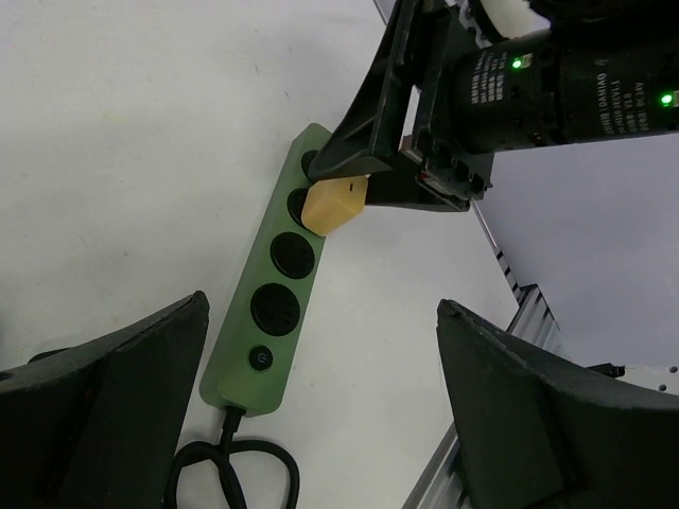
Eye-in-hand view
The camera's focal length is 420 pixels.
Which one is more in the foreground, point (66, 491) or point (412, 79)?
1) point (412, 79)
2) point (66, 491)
2)
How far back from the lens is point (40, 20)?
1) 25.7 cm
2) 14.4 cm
1)
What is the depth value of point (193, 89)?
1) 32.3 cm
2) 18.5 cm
1)
